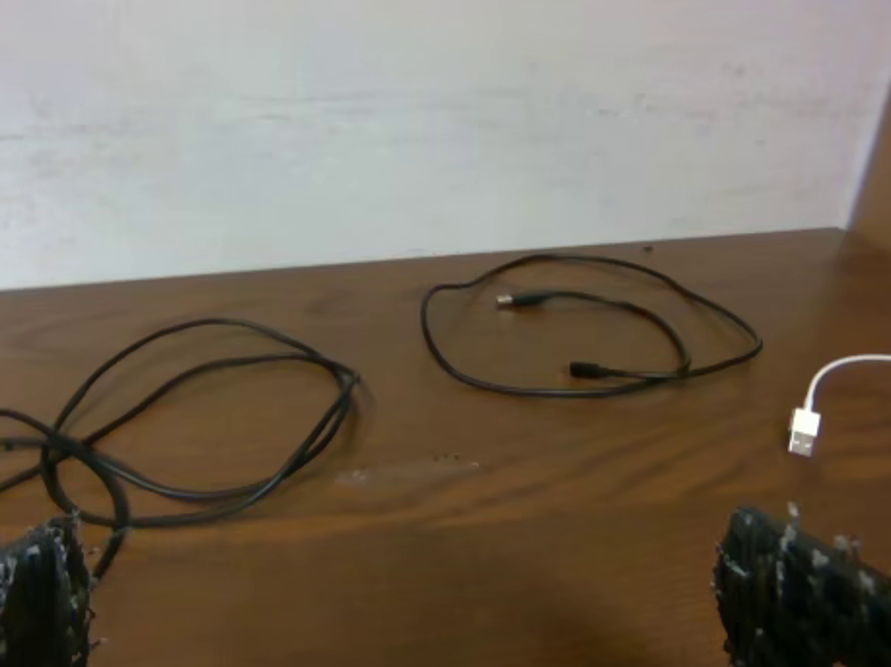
* **the plug @ (806, 421) from gripper fingertips:** 36cm
